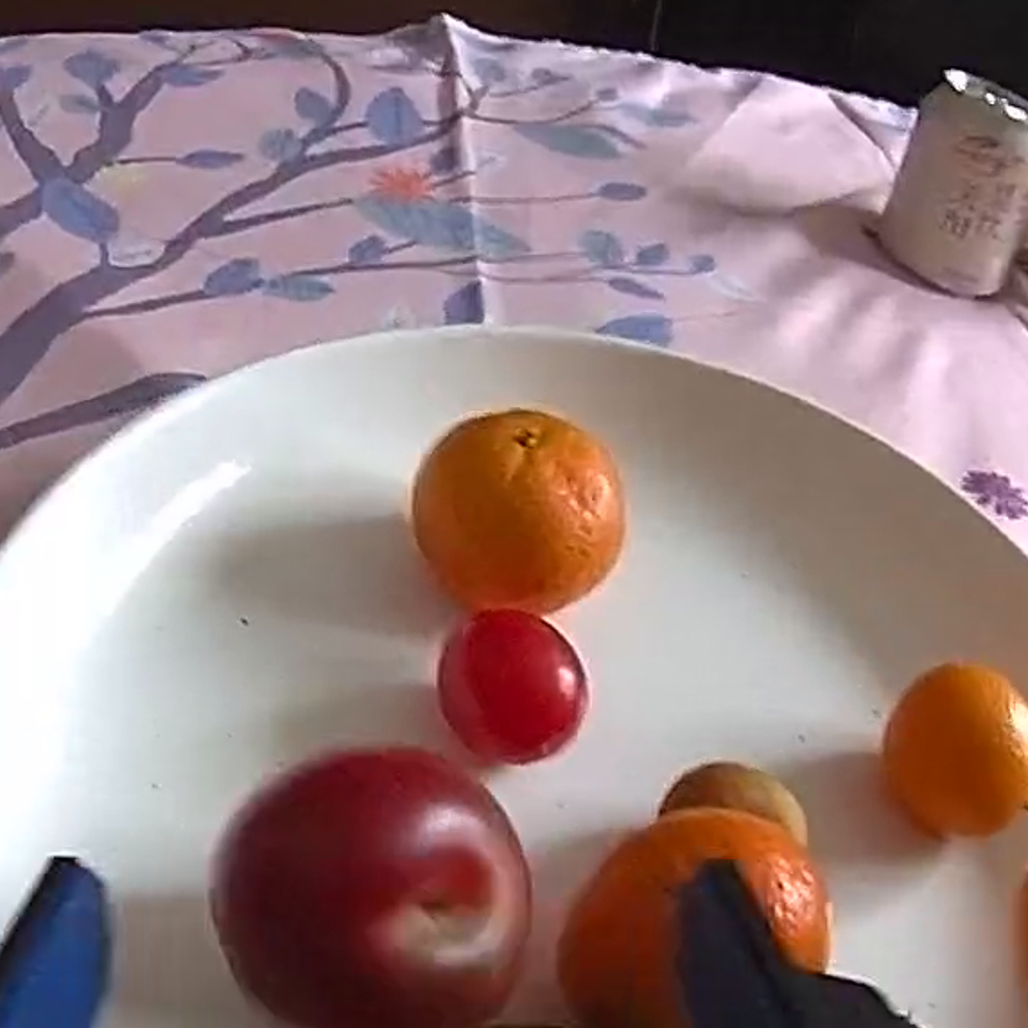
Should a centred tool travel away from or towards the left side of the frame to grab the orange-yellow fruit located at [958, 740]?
away from
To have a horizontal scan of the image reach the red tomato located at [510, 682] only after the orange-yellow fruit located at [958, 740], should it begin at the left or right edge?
right
